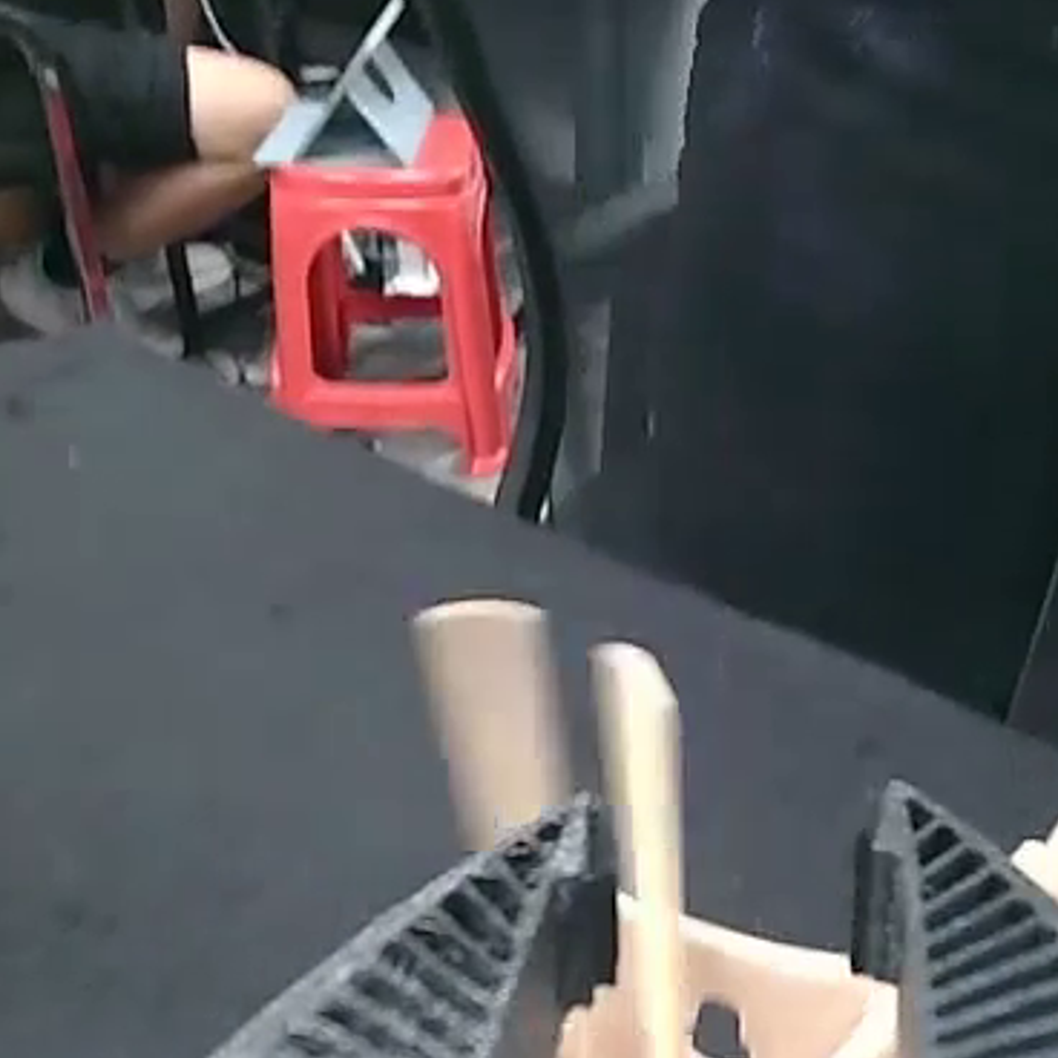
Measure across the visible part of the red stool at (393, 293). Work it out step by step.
Actual size ≈ 26.2 cm
Edge pixels: (275, 296), (499, 292)
Size in pixels = √((499 - 275)² + (296 - 292)²) = 224 px
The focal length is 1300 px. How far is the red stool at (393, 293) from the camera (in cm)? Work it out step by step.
Distance from the camera = focal length · actual size / size in pixels = 1300 · 26.2 / 224 = 152.1 cm
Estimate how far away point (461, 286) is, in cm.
148.9
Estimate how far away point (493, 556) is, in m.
0.47
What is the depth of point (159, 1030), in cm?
32.9
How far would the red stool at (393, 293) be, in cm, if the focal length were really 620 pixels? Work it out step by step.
Distance from the camera = focal length · actual size / size in pixels = 620 · 26.2 / 224 = 72.5 cm
